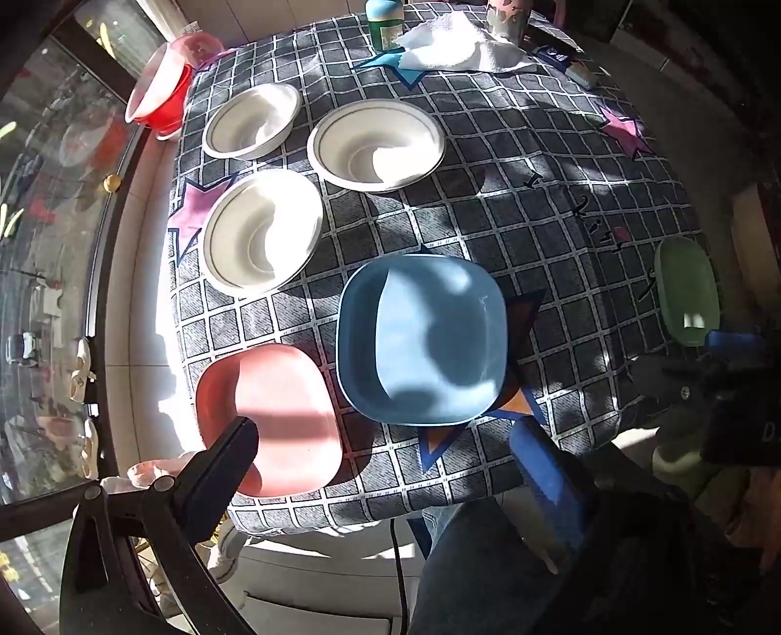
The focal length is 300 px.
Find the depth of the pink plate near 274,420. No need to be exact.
Close to 25 cm.
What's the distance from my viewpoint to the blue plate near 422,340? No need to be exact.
Depth: 24 cm.
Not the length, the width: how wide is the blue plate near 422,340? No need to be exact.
About 13 cm across.
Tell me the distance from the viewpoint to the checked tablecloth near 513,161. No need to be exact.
Around 24 cm.
